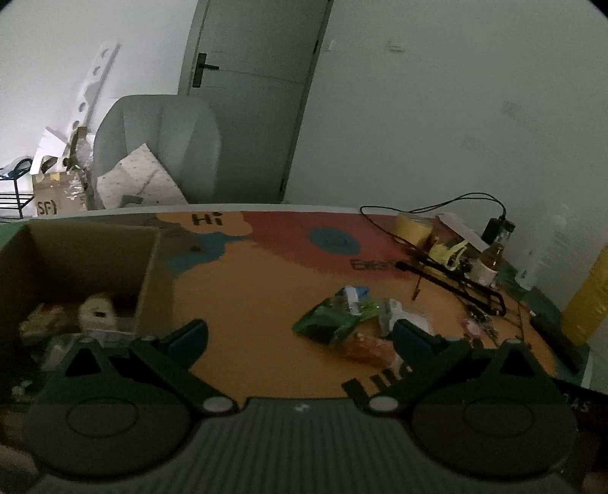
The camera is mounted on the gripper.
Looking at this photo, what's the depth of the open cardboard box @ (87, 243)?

The open cardboard box @ (87, 243) is at a depth of 8.0 in.

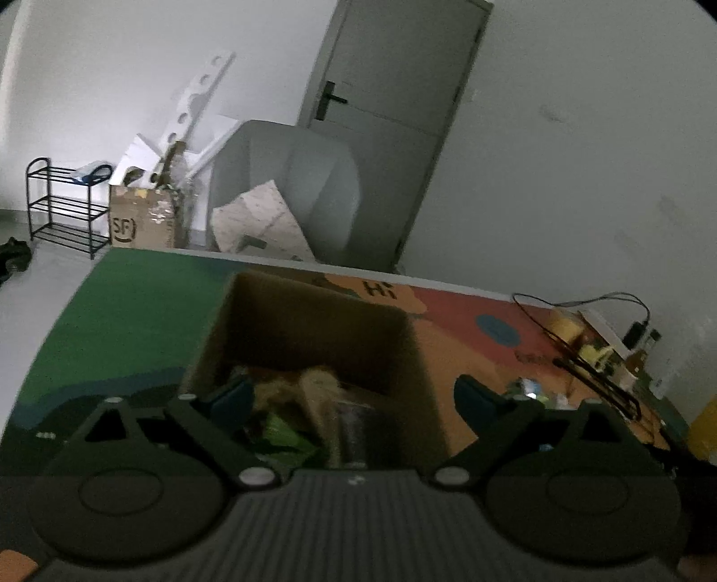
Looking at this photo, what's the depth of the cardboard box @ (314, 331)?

The cardboard box @ (314, 331) is at a depth of 11.6 in.

